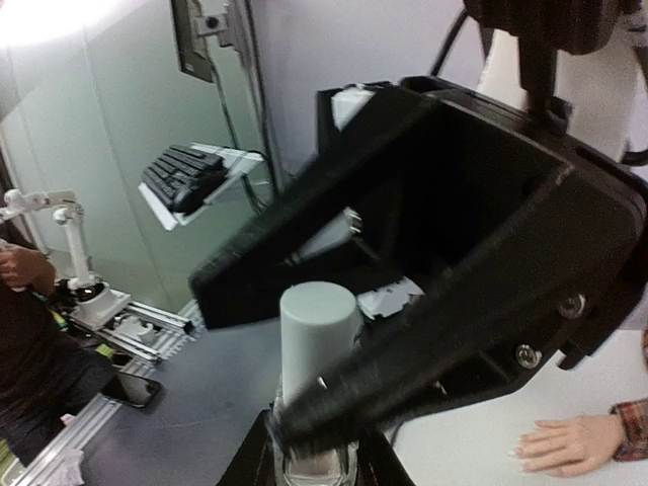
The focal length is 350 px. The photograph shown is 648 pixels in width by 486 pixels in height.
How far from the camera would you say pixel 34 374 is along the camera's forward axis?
65.2cm

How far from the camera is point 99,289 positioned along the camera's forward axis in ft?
2.690

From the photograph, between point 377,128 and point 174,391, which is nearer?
point 377,128

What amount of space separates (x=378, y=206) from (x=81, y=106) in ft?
5.967

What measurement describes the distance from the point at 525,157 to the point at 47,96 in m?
2.178

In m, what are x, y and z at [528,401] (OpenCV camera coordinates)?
(0.340, 0.254, 0.453)

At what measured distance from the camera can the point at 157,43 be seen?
105.1cm

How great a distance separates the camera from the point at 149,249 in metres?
1.634

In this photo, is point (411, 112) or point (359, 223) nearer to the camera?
point (411, 112)

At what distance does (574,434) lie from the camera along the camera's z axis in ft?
1.127

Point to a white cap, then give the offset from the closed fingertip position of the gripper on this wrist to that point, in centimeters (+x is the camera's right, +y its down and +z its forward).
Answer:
[318,334], offset (-0.2, -3.4, -3.0)

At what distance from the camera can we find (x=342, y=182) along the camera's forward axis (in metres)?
0.087

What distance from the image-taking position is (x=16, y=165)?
187.1 cm

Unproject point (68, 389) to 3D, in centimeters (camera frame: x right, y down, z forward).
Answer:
(-66.3, 38.9, 71.3)

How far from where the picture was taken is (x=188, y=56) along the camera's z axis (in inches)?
19.70

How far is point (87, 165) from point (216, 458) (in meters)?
1.660

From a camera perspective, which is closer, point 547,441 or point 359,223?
point 359,223

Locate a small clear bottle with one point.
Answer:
[315,467]

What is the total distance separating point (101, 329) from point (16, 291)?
0.270m
